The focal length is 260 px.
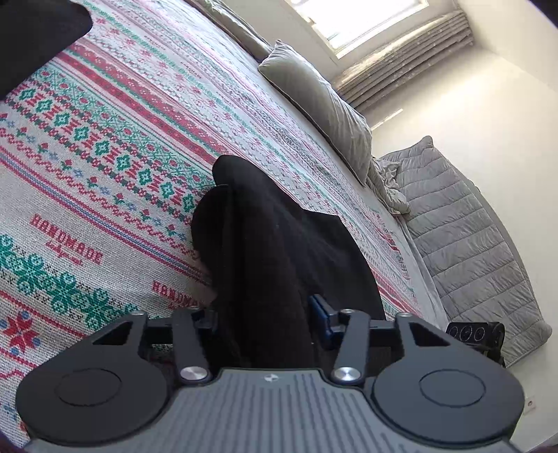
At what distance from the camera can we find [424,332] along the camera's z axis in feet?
0.25

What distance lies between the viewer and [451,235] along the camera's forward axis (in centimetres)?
123.9

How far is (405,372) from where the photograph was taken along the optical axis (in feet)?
0.18

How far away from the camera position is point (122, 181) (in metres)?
0.13

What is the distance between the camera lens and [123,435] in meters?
0.04

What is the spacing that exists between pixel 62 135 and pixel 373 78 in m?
2.61

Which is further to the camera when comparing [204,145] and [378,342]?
[204,145]

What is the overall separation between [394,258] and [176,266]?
0.78 metres

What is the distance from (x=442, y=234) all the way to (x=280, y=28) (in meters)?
2.03

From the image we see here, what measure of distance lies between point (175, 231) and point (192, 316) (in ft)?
0.22

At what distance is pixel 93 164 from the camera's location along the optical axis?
0.12 metres

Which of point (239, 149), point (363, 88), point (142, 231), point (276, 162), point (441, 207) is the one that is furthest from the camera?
point (363, 88)

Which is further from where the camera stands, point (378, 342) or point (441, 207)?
point (441, 207)

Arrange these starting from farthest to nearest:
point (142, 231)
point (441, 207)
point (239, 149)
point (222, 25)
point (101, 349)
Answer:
point (441, 207)
point (222, 25)
point (239, 149)
point (142, 231)
point (101, 349)

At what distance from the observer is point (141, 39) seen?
219mm

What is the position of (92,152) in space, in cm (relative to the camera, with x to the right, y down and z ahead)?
(-10.3, -5.0, 11.6)

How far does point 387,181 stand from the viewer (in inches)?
62.21

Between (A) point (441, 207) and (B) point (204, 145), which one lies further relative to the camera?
(A) point (441, 207)

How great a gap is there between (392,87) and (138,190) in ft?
9.04

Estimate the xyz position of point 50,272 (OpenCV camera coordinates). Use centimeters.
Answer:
(-9.0, 1.3, 7.6)

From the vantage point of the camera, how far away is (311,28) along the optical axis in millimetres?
1717

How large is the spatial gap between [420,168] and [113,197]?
1.90m

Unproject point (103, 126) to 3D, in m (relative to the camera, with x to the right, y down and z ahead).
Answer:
(-0.108, -0.073, 0.130)
